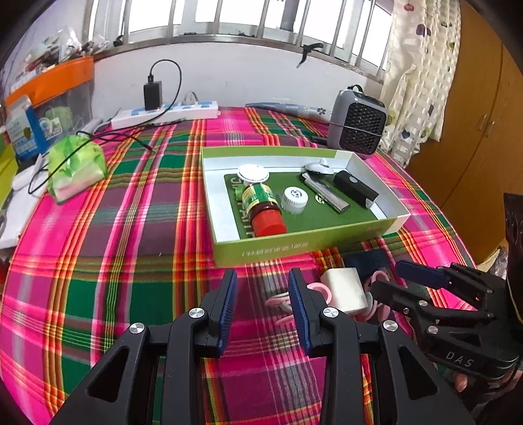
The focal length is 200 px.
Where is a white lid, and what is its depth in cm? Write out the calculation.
Pixel: (295, 198)
Edges: (282, 196), (306, 204)
Size in the image = √((306 − 282)² + (204 − 196)²) = 25 px
Actual size ≈ 2.6 cm
Depth = focal length × actual size ÷ size in the image = 200 × 2.6 ÷ 25 = 20.8 cm
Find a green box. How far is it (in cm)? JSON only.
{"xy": [231, 250], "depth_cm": 14.6}
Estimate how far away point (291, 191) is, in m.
0.216
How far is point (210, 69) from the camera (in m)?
0.463
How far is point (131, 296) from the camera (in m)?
0.130
